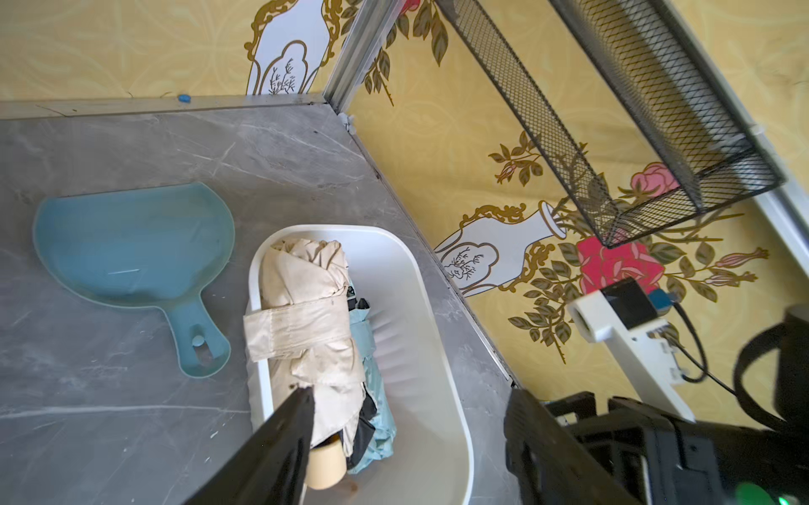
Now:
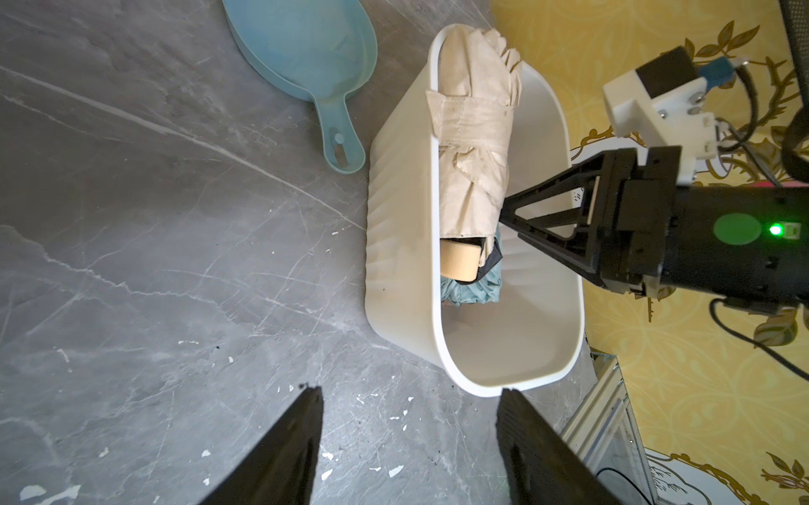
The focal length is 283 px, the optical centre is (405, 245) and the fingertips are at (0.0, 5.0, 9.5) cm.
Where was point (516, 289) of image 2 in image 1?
[417, 416]
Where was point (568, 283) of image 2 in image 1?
[451, 403]
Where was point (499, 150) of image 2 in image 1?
[335, 339]
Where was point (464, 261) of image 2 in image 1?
[326, 466]
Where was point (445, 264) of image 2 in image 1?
[308, 477]
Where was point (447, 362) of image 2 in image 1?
out of view
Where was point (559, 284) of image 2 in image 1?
[445, 405]
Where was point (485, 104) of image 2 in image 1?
[309, 305]
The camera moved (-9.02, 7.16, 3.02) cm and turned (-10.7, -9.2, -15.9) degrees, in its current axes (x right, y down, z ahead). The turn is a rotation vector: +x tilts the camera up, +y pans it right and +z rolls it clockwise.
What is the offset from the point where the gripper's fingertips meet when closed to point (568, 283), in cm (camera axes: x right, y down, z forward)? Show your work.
Match in image 1: (451, 403)
Lens distortion: small
With the camera's turn undone = (451, 403) rotated by (10.7, 9.2, 15.9) degrees = (457, 355)
Disparity in x = 457 − 568 = -111 px
Pixels from centre = 457 − 405 = 52 px
Depth = (focal length × move right − pixels from centre × move ahead) / disparity = (283 × (-9.02) − 52 × 3.02) / (-111) = (-2552.66 − 157.04) / (-111) = -2709.7 / (-111) = 24.4 cm
Right of the camera ≈ 14.0 cm
Down from the camera ≈ 3.1 cm
From the fingertips = (right, down, depth) − fingertips = (14.0, 3.1, 24.4) − (0.0, 5.0, 9.5) = (14.0, -1.9, 14.9) cm
Between the fingers? no
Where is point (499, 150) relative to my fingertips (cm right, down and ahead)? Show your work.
Match in image 1: (335, 339)
Lens distortion: small
With the camera's turn undone = (335, 339) rotated by (10.7, 9.2, 15.9) degrees = (369, 267)
Disparity in x = 369 − 499 = -130 px
Pixels from centre = 369 − 405 = -36 px
Depth = (focal length × move right − pixels from centre × move ahead) / disparity = (283 × (-9.02) − (-36) × 3.02) / (-130) = (-2552.66 − (-108.72)) / (-130) = -2443.94 / (-130) = 18.8 cm
Right of the camera ≈ 6.2 cm
Down from the camera ≈ -5.9 cm
From the fingertips = (right, down, depth) − fingertips = (6.2, -5.9, 18.8) − (0.0, 5.0, 9.5) = (6.2, -10.9, 9.3) cm
Between the fingers? no
